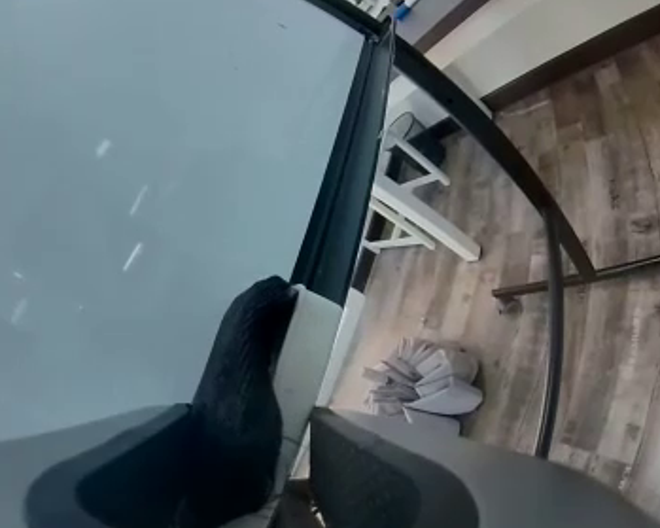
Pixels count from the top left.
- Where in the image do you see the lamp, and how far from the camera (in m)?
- not visible
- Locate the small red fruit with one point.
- no small red fruit in view
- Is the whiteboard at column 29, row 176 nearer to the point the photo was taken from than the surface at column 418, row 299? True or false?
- true
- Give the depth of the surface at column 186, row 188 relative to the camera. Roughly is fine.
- 0.15m
